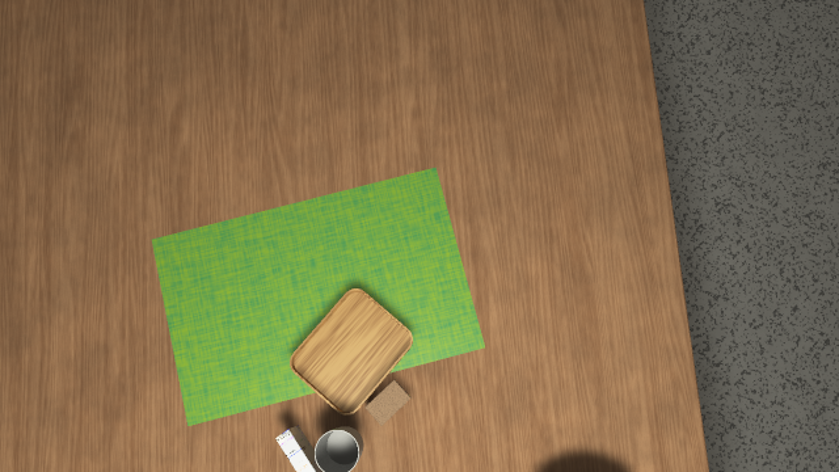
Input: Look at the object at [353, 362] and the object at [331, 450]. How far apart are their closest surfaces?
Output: 14 mm
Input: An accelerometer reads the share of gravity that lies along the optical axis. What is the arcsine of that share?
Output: 79°
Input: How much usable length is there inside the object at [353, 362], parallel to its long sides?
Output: 133 mm
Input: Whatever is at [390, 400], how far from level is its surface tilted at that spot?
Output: 0°
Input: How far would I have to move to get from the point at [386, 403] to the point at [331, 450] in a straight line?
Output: 94 mm
